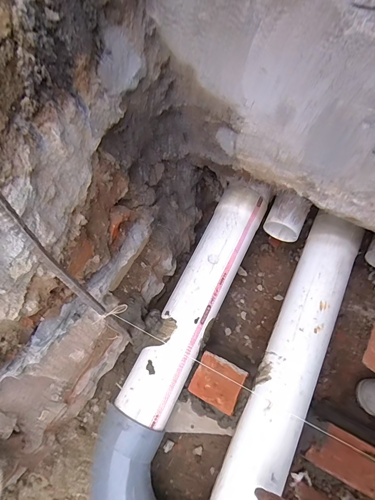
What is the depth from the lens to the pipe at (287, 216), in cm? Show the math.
Opposite edges: (297, 194), (276, 240)
True size parallel to the image plane: about 12.8 cm
Apparent size = sqrt((297 - 276)^2 + (240 - 194)^2) = 51 px
Focal length: about 310 px
Depth = focal length * true size / apparent size = 310 * 12.8 / 51 = 77.8 cm
